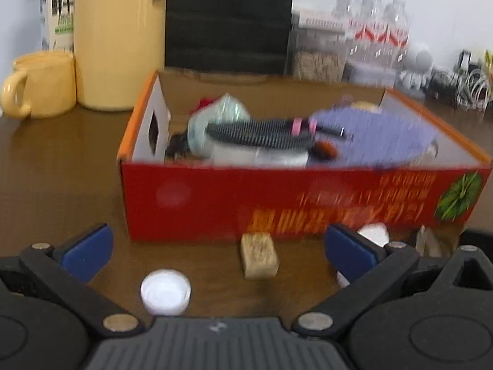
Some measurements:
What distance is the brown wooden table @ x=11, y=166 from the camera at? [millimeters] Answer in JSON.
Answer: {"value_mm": 311}
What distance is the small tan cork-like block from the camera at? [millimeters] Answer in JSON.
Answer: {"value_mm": 221}
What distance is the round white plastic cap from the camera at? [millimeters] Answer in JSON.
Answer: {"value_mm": 187}
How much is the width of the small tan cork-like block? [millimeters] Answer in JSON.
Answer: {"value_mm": 25}
